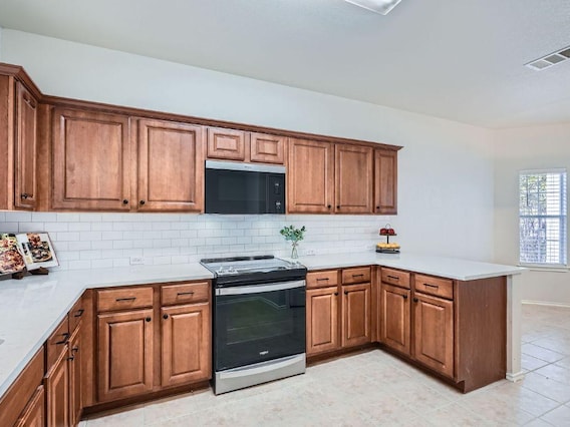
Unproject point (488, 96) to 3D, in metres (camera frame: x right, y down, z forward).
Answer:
(2.44, -1.40, 3.97)

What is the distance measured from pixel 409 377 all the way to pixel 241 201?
85.2 inches

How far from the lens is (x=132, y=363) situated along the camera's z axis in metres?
2.38

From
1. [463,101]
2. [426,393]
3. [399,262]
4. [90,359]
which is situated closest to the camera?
[90,359]

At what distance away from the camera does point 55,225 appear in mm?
2664

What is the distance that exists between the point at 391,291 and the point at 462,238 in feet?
8.25

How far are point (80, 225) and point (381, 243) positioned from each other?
131 inches

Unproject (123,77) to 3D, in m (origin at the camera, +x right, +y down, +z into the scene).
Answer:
(-1.45, -1.22, 2.93)

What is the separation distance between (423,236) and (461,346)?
2.24m

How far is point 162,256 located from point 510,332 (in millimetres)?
3160

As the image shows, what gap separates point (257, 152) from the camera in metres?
3.12

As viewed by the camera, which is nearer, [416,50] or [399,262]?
[416,50]

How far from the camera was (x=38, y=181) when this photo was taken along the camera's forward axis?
92.2 inches

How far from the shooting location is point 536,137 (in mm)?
5352

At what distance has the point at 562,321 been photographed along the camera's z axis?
4.46 meters

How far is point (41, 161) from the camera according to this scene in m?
2.35

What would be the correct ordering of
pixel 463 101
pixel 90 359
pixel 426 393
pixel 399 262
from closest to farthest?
1. pixel 90 359
2. pixel 426 393
3. pixel 399 262
4. pixel 463 101

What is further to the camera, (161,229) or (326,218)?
(326,218)

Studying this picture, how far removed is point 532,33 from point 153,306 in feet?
11.6

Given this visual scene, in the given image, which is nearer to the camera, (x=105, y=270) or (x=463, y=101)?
(x=105, y=270)

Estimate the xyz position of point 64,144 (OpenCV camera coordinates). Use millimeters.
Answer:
(-1645, -513, 2431)

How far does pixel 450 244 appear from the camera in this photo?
4.95 m

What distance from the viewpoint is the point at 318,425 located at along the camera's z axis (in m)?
2.24
